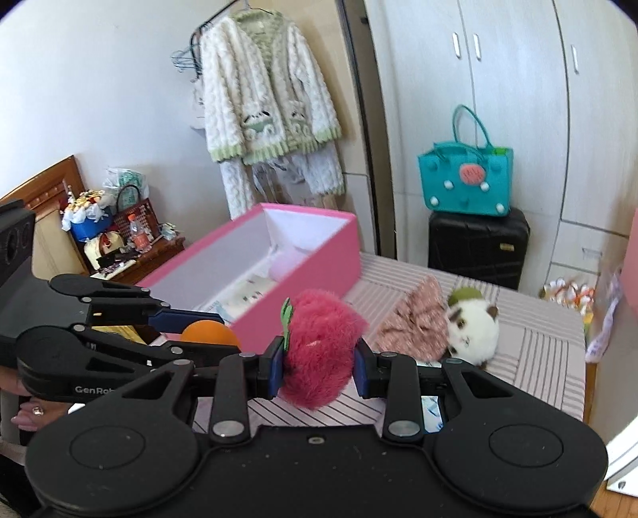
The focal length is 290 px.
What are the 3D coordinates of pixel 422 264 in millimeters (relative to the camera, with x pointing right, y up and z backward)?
(491, 54, -1303)

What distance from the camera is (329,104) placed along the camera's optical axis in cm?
110.5

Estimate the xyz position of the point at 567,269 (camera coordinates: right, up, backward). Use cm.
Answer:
(100.7, 2.8, -87.3)

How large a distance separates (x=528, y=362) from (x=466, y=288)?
13.2cm

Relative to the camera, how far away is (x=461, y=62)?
721 mm

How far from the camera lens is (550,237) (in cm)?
86.4

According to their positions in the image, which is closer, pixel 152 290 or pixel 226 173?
pixel 152 290

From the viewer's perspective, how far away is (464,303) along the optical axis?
0.300 metres

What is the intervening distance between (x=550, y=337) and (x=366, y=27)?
1.440 metres

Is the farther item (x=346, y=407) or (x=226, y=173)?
(x=226, y=173)

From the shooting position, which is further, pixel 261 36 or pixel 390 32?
pixel 261 36

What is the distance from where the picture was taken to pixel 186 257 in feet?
1.436

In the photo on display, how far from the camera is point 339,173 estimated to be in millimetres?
1381

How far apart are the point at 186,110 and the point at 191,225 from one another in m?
0.663

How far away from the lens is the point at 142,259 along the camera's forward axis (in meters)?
1.097

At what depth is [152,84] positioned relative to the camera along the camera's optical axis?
112.9 centimetres

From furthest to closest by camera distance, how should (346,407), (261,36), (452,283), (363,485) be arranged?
1. (261,36)
2. (452,283)
3. (346,407)
4. (363,485)

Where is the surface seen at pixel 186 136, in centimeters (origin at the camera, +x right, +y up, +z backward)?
(-70.6, 77.1, -139.2)

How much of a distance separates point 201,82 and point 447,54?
3.738 feet

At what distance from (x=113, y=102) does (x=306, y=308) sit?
5.231 feet

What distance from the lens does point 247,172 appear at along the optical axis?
112.8 centimetres

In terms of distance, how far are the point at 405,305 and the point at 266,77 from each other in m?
1.029

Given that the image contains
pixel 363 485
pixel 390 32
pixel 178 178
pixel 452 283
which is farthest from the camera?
pixel 178 178
